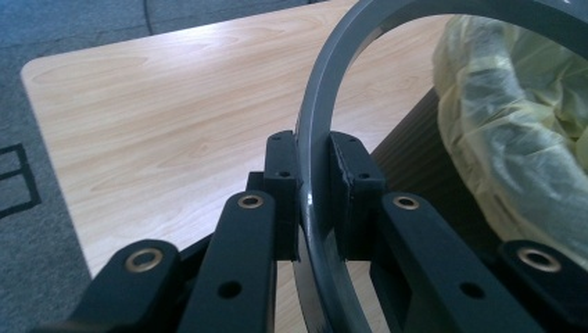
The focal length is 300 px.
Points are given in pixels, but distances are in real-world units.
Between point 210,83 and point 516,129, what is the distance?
38.0 centimetres

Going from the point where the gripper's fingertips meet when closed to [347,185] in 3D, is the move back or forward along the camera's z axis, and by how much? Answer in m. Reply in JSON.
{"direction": "back", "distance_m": 0.030}

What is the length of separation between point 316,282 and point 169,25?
139.2 cm

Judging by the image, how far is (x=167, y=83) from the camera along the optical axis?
422mm

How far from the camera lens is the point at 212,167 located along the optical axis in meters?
0.390

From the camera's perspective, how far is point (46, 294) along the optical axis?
79.0cm

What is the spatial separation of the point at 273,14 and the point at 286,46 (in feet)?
0.239

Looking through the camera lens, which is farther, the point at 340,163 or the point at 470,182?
the point at 470,182

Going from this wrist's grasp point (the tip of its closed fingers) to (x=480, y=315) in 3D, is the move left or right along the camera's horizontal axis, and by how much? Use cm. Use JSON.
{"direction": "right", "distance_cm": 1.9}

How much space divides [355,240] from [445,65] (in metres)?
0.194

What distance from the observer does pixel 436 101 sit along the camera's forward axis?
9.75 inches

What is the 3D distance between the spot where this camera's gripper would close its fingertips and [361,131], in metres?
0.379

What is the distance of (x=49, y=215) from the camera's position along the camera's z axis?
86.2cm

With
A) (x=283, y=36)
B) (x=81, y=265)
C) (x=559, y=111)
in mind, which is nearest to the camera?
(x=559, y=111)

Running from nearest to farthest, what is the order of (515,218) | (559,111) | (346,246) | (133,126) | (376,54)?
(346,246) → (515,218) → (559,111) → (133,126) → (376,54)

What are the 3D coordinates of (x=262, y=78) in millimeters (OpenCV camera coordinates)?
(-46, -136, 466)

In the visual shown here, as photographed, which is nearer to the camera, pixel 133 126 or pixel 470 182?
pixel 470 182

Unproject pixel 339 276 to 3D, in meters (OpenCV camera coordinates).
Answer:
(0.014, 0.033, 0.088)

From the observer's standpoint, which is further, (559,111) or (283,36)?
(283,36)

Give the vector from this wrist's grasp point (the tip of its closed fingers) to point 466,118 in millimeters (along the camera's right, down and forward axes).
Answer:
(103, -37, 82)

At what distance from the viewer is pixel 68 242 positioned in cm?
84.9

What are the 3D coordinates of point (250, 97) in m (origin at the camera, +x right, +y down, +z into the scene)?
(-0.063, -0.101, 0.447)

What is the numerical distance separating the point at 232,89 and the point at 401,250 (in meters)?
0.419

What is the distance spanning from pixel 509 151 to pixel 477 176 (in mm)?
29

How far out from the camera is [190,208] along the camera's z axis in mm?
362

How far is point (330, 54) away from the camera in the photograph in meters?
0.122

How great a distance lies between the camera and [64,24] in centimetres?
110.8
